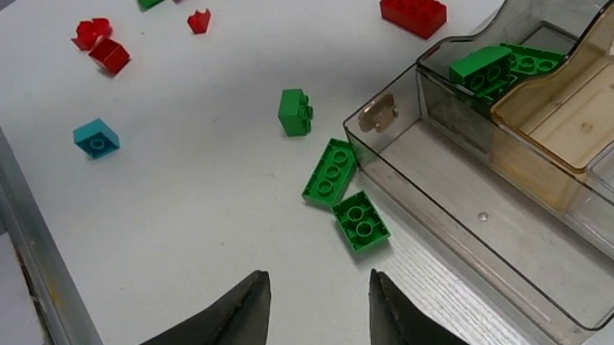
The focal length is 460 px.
What direction, left or right, puts the gripper in line with the red lego at (409, 8)?
Answer:
right
Which way should I jog the tool to line it up with the cyan lego at (95, 137), left or right?
Answer:
left
How far does the TCP still need to travel forward to reach the level of the red lego at (409, 8)?
Answer:
38.1 cm
